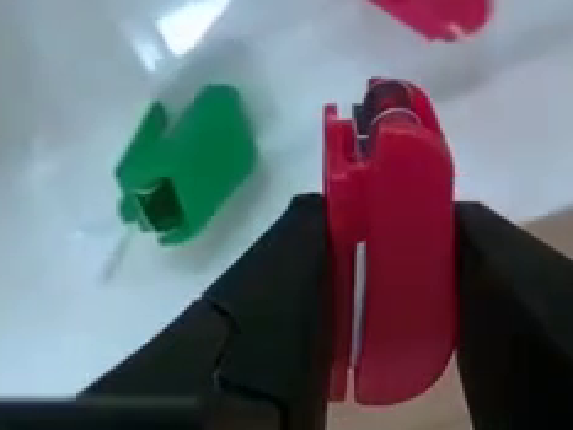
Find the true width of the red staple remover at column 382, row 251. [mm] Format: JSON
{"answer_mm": 14}
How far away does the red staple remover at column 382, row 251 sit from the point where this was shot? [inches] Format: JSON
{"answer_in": 3.6}
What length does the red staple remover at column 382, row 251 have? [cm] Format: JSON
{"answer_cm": 4.2}
